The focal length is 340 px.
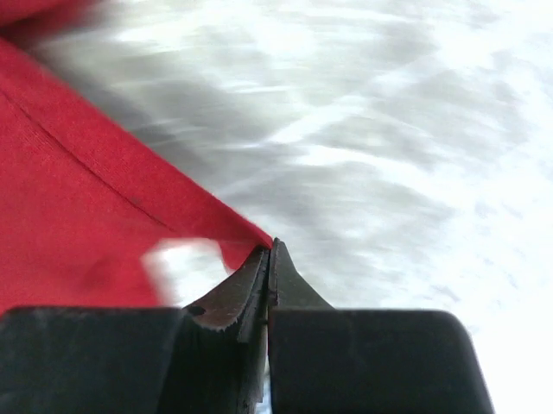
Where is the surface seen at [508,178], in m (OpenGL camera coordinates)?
(0.203, 0.024, -0.304)

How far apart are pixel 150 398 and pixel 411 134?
251mm

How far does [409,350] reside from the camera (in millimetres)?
31

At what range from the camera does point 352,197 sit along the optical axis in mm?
259

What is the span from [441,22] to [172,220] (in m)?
0.210

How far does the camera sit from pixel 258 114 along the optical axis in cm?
20.4

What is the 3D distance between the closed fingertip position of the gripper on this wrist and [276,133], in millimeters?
91

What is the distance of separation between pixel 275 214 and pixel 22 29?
169 millimetres

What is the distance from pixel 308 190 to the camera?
244mm

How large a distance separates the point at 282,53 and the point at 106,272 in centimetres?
18.1

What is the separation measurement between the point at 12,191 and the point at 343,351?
0.216 meters

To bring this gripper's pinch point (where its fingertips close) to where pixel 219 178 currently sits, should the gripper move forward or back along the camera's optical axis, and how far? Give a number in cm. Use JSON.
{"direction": "forward", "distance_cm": 6.9}

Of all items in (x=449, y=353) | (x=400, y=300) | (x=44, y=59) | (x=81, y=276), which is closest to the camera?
(x=449, y=353)

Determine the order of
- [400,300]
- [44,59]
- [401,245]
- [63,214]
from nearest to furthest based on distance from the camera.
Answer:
[44,59]
[63,214]
[401,245]
[400,300]

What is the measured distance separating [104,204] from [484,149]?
0.285 m

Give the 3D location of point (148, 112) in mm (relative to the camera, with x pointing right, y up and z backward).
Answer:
(-74, 51, -185)

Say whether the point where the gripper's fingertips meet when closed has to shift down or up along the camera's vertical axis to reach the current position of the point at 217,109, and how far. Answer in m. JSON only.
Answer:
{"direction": "up", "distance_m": 0.074}

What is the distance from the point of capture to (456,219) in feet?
1.019

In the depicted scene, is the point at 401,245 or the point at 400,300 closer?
the point at 401,245

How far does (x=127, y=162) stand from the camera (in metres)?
0.190

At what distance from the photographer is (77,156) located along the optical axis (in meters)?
0.182

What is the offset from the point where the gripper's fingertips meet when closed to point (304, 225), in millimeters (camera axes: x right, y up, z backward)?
(21, 3, -110)

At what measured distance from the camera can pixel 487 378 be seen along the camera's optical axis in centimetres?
42.7

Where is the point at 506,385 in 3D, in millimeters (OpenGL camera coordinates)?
(274, -222, -413)

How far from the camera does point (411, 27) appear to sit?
0.206m

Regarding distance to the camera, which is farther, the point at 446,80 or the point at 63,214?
the point at 446,80

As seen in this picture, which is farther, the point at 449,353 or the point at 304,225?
the point at 304,225
